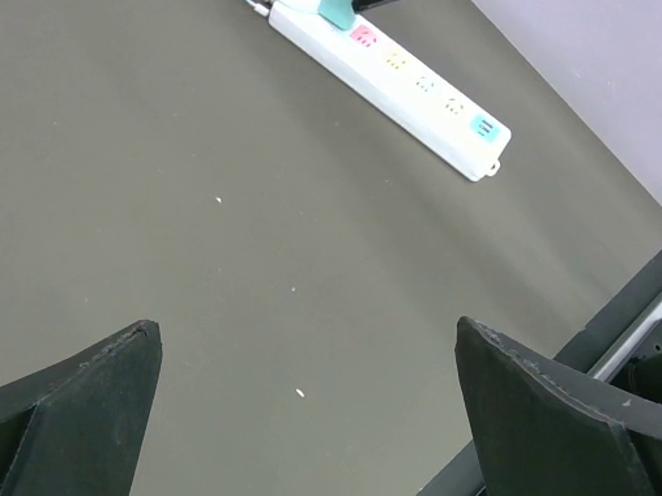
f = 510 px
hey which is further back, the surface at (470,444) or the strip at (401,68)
The strip at (401,68) is the farther one.
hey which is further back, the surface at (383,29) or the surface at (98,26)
The surface at (383,29) is the farther one.
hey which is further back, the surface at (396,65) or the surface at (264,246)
The surface at (396,65) is the farther one.
